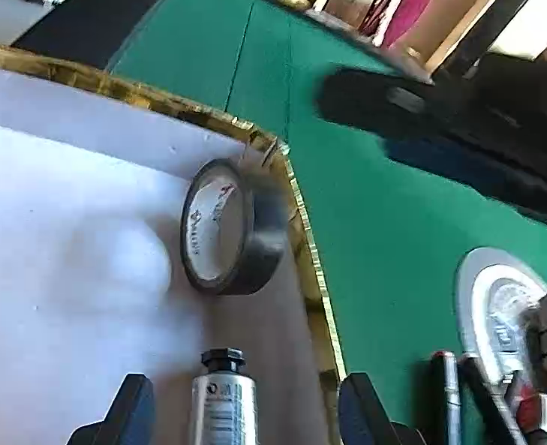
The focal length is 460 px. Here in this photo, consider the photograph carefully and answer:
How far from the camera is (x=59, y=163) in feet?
0.67

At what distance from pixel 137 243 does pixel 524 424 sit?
0.26 m

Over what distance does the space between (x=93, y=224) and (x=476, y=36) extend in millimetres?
1982

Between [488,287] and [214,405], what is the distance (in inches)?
11.33

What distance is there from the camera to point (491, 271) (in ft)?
1.24

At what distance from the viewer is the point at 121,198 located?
0.21m

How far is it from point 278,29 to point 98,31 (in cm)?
21.8

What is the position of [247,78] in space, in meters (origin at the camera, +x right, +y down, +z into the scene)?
(-0.019, -0.118, 0.362)

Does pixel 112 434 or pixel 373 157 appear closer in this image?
pixel 112 434

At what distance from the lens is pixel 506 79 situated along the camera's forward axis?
0.251ft

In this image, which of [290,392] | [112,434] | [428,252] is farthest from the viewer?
[428,252]

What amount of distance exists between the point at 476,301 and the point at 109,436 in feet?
1.04

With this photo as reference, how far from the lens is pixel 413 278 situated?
30.6cm

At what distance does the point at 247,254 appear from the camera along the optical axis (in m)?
0.18

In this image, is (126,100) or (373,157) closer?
(126,100)

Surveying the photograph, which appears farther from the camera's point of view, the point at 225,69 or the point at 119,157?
the point at 225,69

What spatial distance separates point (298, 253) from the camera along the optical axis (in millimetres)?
206

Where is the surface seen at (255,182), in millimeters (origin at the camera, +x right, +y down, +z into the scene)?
(-7, -17, 192)

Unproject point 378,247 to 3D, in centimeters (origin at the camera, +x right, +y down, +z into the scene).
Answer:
(7.1, 1.6, 30.7)

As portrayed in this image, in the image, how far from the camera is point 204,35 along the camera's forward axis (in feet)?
1.24

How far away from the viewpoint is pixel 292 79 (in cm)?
40.1

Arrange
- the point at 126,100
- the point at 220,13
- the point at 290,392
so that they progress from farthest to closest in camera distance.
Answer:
the point at 220,13 > the point at 126,100 > the point at 290,392

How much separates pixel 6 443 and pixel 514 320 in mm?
374
